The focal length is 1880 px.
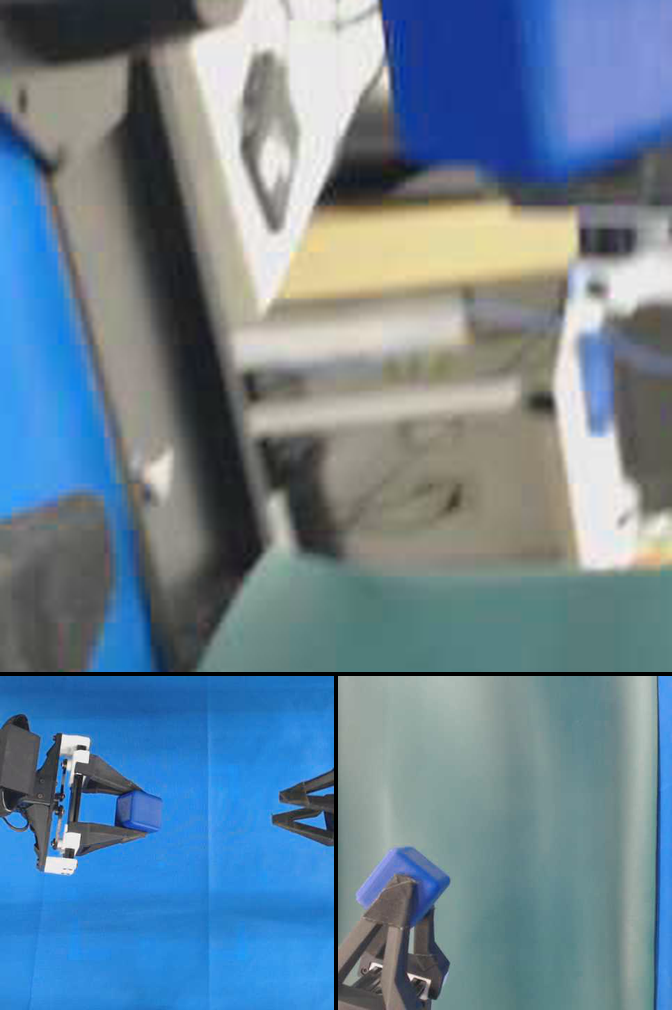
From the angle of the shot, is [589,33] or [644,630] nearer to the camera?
[589,33]

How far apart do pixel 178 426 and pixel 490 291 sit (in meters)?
1.826

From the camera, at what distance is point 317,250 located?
2651mm

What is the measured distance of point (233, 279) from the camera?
122.2cm

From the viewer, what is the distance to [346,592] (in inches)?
38.33

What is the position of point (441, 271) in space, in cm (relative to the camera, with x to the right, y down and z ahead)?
(14.9, -9.2, 266.1)

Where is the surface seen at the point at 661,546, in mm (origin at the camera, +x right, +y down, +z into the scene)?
(467, 301, 2668)

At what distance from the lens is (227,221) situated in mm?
1206

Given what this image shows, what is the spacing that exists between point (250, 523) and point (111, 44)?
0.315m

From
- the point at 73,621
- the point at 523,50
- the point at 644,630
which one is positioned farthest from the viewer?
the point at 644,630

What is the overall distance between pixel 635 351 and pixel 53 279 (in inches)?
74.22

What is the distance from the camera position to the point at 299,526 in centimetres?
324.5

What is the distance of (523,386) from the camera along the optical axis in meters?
2.553

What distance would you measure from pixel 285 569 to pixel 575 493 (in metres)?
1.582

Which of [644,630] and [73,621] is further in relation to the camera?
[644,630]

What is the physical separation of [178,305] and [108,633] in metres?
0.190

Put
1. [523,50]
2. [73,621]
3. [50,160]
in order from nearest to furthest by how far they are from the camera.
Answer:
1. [73,621]
2. [523,50]
3. [50,160]

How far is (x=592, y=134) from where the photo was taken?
294 mm

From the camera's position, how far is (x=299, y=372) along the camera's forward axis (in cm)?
292.0

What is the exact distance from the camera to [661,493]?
2668 millimetres

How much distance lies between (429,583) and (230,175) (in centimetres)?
33.6

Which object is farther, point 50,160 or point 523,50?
point 50,160

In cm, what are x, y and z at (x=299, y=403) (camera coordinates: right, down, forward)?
(-4.9, 9.3, 256.9)
